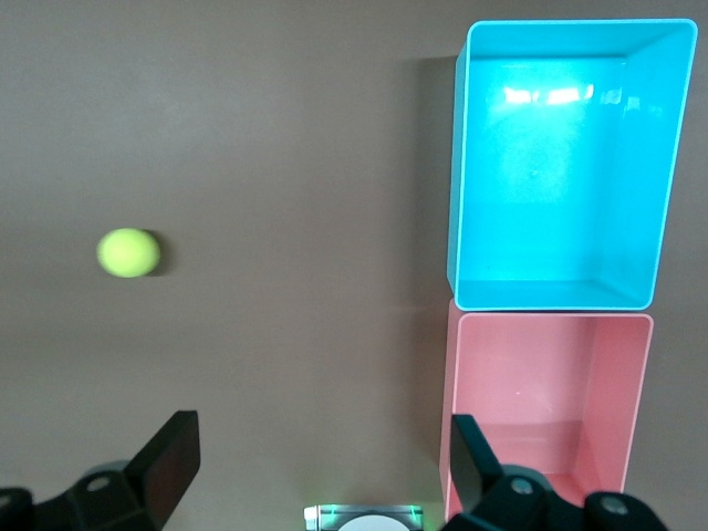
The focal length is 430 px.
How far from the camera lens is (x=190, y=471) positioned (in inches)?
5.66

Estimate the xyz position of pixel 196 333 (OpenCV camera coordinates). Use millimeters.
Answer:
(-240, 99, 640)

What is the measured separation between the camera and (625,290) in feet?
1.81

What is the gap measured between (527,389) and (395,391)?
0.20m

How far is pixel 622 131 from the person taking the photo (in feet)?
1.81

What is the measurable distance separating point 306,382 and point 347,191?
295 millimetres

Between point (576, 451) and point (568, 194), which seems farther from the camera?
point (576, 451)

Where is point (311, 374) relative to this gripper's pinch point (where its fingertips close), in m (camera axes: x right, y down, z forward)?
(-0.058, 0.104, 0.489)

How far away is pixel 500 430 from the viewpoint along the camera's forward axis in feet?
2.20

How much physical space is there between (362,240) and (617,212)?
34.4cm

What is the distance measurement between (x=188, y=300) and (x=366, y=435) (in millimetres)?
345

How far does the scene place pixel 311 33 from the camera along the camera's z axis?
538mm

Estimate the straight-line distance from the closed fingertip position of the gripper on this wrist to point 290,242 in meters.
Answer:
0.46

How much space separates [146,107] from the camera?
0.56 metres

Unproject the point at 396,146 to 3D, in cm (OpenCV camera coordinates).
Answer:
(5.3, -16.1, 57.0)

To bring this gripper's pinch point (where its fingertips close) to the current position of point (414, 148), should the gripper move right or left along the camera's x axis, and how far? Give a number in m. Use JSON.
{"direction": "right", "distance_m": 0.087}

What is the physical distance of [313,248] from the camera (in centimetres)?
60.6

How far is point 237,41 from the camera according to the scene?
54.1cm

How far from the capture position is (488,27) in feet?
1.46

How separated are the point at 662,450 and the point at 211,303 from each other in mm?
742

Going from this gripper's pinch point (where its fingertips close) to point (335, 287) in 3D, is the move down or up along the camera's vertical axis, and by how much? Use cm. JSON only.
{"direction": "up", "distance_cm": 3.1}

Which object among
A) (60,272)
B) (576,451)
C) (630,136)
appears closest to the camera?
(630,136)

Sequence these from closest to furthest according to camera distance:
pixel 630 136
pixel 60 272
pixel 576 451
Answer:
pixel 630 136 → pixel 60 272 → pixel 576 451

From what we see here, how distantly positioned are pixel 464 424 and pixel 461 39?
21.02 inches

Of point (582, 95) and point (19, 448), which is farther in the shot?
point (19, 448)

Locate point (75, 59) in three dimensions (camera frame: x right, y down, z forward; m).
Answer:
(-0.364, -0.269, 0.549)

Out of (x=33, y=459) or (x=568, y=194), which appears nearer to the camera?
(x=568, y=194)
